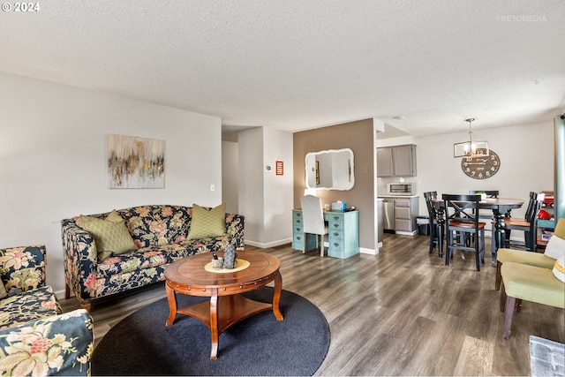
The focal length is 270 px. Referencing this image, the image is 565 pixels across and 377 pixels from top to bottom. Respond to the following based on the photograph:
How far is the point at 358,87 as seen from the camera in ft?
10.1

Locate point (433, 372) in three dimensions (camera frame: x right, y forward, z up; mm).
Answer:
(930, 1648, -1134)

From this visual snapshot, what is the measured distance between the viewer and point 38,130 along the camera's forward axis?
9.27 ft

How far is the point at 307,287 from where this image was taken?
3.06 m

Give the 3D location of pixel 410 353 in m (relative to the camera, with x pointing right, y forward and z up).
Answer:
(0.88, 1.83, -1.13)

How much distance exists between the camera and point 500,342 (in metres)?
1.94

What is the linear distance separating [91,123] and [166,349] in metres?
2.73

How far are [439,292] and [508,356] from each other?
1.10 m

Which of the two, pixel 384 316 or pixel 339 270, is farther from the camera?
pixel 339 270

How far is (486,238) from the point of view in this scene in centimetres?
544

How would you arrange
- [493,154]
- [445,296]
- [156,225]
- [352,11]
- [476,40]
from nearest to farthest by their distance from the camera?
[352,11]
[476,40]
[445,296]
[156,225]
[493,154]

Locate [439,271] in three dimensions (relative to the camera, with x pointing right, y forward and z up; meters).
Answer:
(2.09, 3.56, -1.11)

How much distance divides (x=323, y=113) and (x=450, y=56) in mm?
2037

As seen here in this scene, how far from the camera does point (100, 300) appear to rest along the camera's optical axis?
2799mm

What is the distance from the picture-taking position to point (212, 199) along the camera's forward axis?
4.42 meters

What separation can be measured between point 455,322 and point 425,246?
301cm

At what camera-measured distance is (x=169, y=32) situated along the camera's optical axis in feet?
6.42

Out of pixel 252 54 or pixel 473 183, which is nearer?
pixel 252 54

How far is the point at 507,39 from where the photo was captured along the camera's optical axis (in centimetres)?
207

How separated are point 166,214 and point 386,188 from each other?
5.45 m

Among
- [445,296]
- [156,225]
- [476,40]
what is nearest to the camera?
[476,40]

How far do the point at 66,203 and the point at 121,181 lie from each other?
1.98ft

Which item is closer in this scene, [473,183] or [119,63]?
[119,63]
